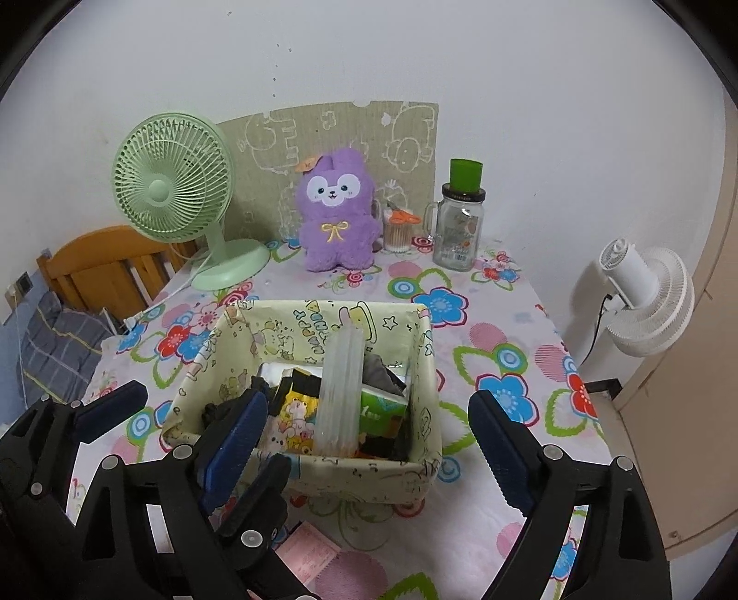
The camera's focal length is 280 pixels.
[request] Give three numbers, x, y, z, in cm: the position of the purple plush toy relative to the camera, with axes x right, y down, z forward.
[reply] (-4.7, -15.8, 43.6)
